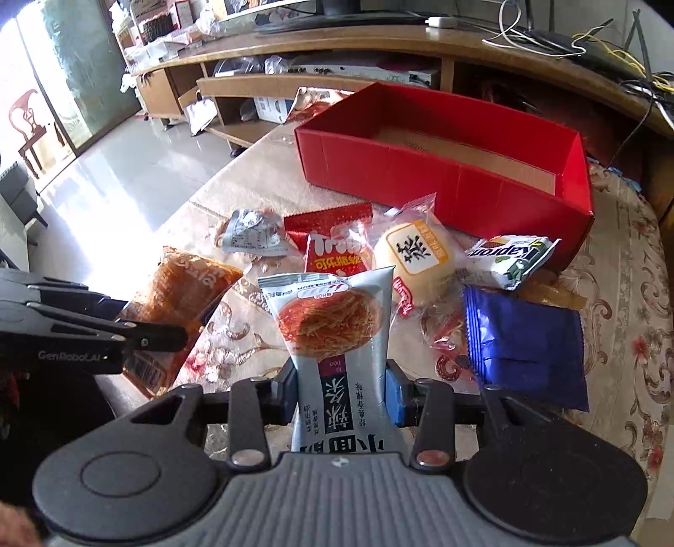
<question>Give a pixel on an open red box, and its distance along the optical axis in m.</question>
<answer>(x=421, y=177), 0.247 m</answer>
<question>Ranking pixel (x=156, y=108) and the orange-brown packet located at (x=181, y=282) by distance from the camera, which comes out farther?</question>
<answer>pixel (x=156, y=108)</answer>
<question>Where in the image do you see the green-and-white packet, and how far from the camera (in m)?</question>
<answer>(x=514, y=261), 0.188 m</answer>
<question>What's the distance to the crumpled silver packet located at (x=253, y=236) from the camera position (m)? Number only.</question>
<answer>0.267</answer>
